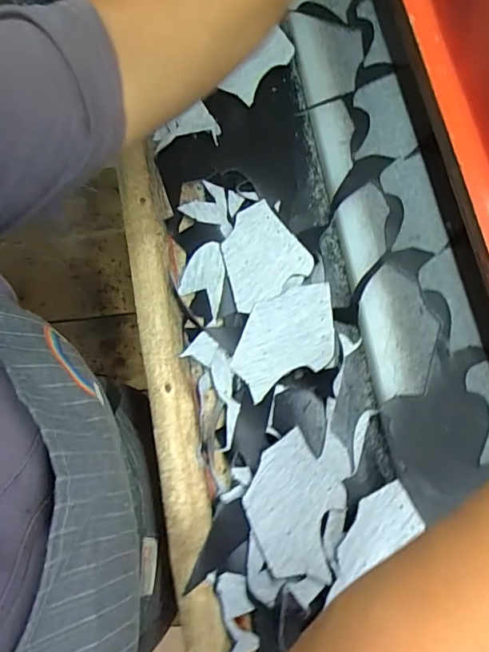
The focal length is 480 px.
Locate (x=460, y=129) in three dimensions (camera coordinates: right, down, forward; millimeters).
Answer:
(210, -190, 464)

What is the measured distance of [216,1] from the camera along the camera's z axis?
1.060ft

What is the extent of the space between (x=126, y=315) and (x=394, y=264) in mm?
997

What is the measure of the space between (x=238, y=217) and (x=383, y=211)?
0.519 ft

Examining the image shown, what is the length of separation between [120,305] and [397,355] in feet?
3.462

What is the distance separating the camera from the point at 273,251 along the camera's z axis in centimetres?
53.2

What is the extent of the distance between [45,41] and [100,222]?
3.925 ft

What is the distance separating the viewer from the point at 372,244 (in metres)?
0.511

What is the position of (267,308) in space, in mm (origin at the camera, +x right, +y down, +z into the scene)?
(24, -18, 508)

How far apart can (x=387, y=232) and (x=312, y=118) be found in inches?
6.59

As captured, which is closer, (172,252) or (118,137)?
(118,137)

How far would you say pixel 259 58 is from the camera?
59.2cm

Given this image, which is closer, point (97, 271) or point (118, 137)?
point (118, 137)

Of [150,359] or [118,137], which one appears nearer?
[118,137]

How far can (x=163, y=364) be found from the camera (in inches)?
18.21

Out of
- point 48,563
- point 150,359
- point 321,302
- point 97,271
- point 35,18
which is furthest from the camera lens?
point 97,271

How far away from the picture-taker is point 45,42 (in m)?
0.289

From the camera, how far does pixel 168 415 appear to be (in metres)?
0.449

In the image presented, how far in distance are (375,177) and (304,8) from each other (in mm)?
232

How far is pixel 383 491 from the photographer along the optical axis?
445 mm

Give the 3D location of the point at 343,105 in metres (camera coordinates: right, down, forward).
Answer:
(0.114, -0.252, 0.546)

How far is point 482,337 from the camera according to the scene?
478mm

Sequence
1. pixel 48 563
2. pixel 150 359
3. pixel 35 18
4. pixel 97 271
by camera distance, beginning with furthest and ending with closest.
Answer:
pixel 97 271 > pixel 150 359 > pixel 35 18 > pixel 48 563
